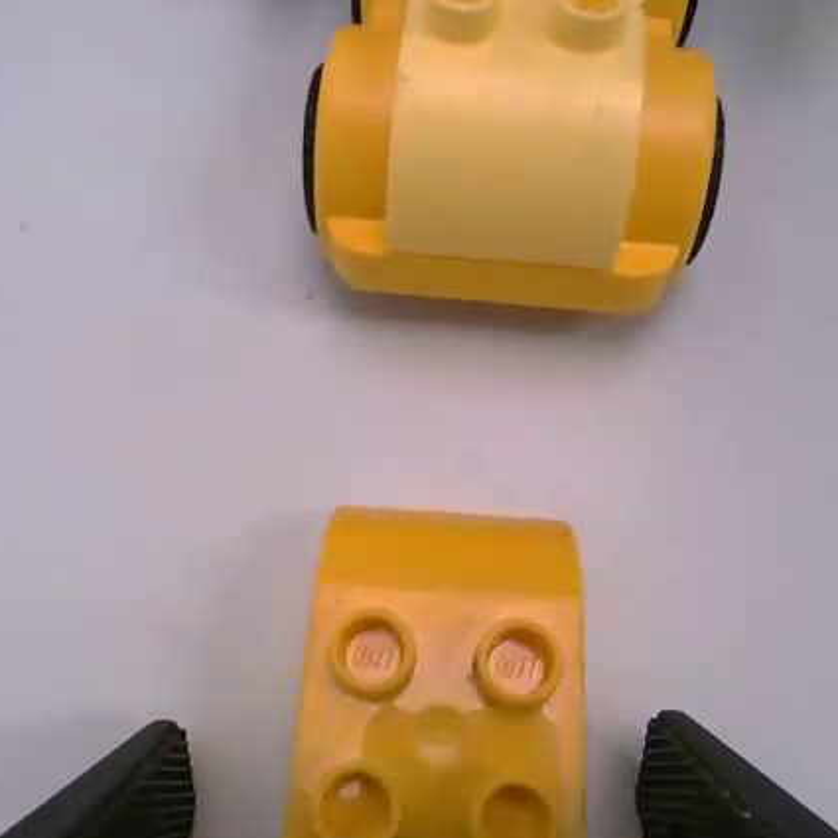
(1) From the tips of the fingers, how far is it to the yellow block at (434, 819)? Measure in m. Answer in a sentence.
Solution: The yellow block at (434, 819) is located 0.016 m from the end effector's fingertips.
